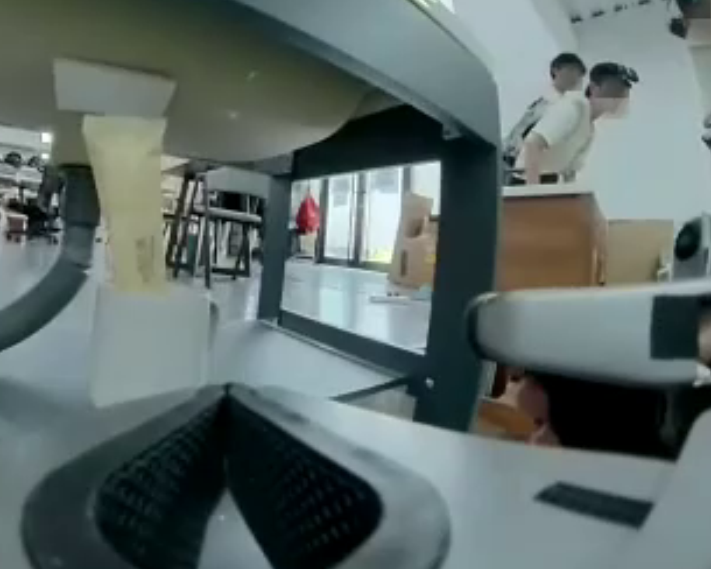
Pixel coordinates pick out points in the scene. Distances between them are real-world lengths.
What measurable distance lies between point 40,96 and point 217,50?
0.137 metres

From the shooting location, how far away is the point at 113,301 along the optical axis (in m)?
0.182

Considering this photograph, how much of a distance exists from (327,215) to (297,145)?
5350 mm

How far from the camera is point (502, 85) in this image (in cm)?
349.7

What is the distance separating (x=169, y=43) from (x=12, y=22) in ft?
0.316

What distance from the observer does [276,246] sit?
600 mm

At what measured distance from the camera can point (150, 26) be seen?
0.463 ft

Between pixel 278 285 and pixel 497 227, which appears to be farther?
pixel 278 285

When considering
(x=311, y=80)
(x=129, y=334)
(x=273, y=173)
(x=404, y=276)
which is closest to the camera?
(x=129, y=334)

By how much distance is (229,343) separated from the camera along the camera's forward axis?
0.454m

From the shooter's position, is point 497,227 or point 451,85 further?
point 497,227

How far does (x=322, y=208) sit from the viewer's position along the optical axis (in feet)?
18.198

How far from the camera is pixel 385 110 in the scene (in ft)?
1.439

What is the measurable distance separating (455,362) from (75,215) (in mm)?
396

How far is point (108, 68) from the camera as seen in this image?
15.1cm

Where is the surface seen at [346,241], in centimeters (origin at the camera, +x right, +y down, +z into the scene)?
(-12.7, -64.1, 537.4)

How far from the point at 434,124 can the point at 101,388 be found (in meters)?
0.418

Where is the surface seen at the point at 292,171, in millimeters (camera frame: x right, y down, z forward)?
(-100, -190, 569)

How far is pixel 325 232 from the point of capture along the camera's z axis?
5.606 metres

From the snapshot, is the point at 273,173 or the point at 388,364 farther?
the point at 273,173

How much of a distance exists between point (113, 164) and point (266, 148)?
22.2 centimetres

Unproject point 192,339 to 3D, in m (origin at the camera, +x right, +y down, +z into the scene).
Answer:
(-0.106, 0.040, 0.220)

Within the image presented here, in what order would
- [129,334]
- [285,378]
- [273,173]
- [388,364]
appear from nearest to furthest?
[129,334] → [285,378] → [388,364] → [273,173]
